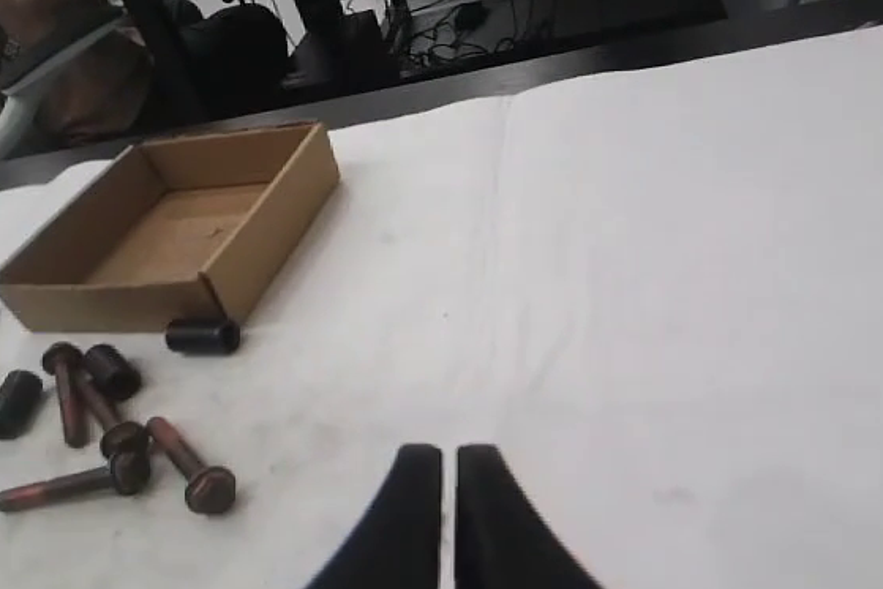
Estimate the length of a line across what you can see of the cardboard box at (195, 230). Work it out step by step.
True span ≈ 17.1 cm
Opposite edges: (17, 251), (314, 217)
Apparent span = √((314 − 17)² + (251 − 217)²) = 299 px
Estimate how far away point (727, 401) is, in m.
0.292
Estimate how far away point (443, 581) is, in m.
0.119
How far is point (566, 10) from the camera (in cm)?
227.4
